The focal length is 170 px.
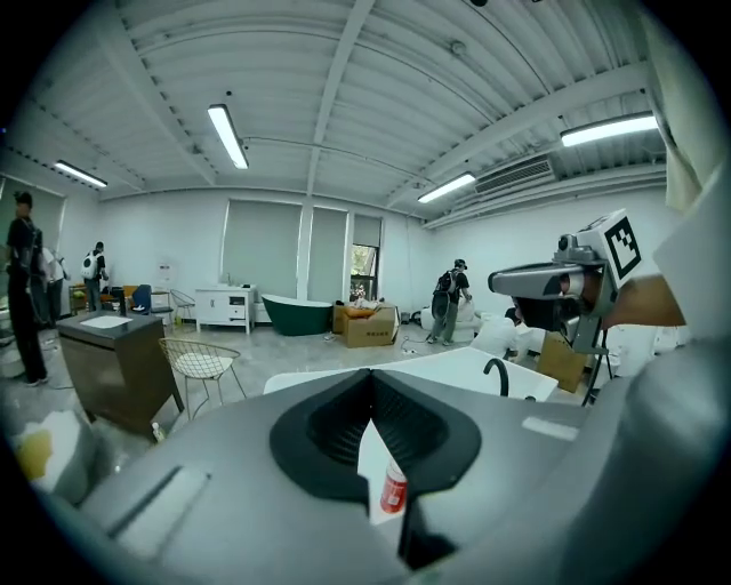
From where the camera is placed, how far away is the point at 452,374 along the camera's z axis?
91.9cm

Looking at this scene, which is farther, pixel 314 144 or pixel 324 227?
pixel 324 227

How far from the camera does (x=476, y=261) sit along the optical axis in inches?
125.52

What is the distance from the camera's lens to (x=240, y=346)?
78.84 inches

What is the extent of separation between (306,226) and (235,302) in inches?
74.09

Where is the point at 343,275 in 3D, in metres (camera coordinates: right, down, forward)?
(-0.494, -0.310, 3.524)

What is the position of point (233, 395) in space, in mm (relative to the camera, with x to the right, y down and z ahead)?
(-1159, 914, 1138)

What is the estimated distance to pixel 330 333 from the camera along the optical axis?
295.1 cm

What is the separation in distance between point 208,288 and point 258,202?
1827mm

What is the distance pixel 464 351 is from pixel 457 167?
2.570 m

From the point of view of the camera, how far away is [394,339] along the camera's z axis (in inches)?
105.14

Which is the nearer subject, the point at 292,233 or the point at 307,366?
the point at 307,366

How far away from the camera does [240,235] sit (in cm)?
271.4

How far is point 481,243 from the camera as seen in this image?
10.039 ft

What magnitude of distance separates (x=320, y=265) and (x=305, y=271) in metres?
0.316

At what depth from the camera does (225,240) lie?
259.8 centimetres

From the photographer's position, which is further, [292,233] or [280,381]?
[292,233]

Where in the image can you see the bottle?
(391, 490)
